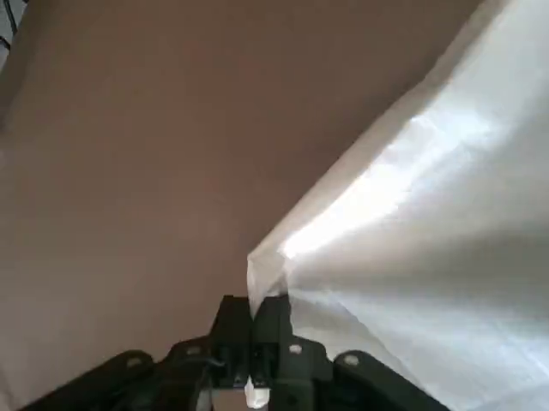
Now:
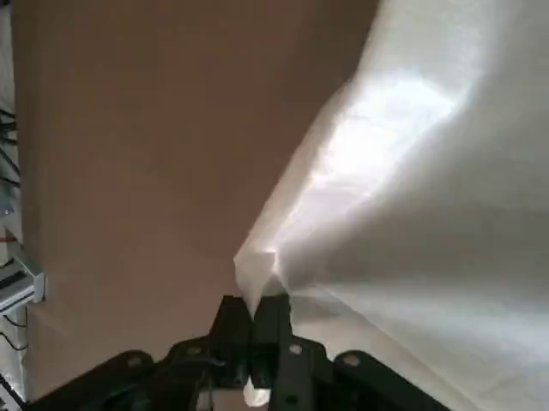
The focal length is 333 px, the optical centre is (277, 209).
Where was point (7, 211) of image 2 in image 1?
out of view
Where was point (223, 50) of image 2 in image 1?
out of view
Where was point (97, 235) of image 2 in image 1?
[81, 121]
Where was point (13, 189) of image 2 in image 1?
out of view
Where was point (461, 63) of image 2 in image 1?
[473, 54]
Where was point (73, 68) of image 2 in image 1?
out of view
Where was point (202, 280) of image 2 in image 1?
[177, 191]
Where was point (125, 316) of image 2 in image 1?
[78, 213]
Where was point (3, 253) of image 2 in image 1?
out of view
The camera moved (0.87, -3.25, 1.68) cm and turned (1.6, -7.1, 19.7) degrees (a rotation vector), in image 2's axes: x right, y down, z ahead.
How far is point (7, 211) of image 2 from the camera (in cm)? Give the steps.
Match in image 1: out of view, so can't triangulate
Depth ≈ 33.8 cm
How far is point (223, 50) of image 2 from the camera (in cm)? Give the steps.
Match in image 1: out of view, so can't triangulate
Depth ≈ 13.1 cm
